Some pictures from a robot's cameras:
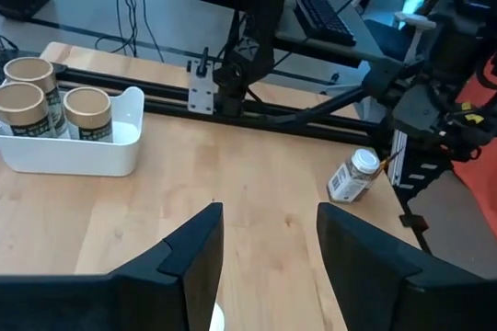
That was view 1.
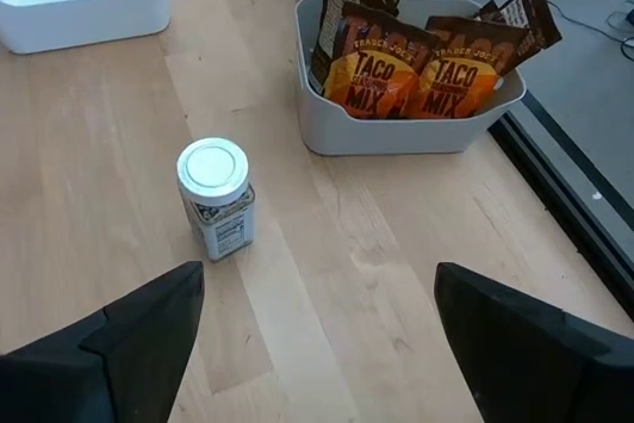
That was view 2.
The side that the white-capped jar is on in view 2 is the left.
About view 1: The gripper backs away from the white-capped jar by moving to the left.
